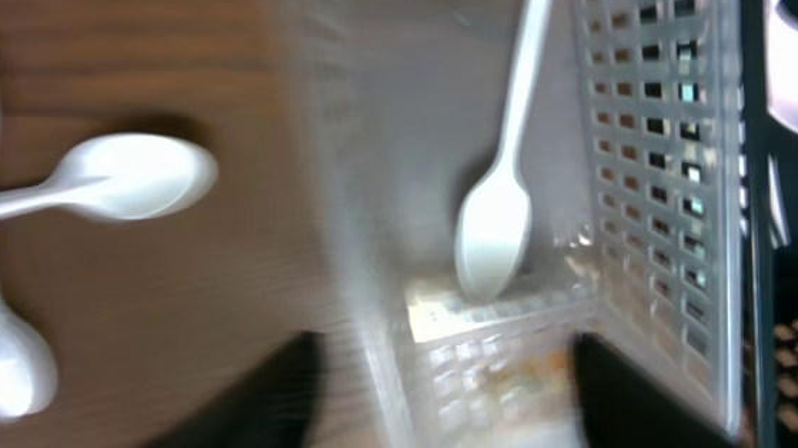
For the next grasp on the white spoon at 493,221, shift left or shift right?
right
Measure how far the white utensil at 129,176 is from the gripper's fingertips. Answer in cm. Digits only.
17.7
Tell me how much farther the gripper must advance to line up with the white spoon at 493,221. Answer in cm. Digits only.
13.4
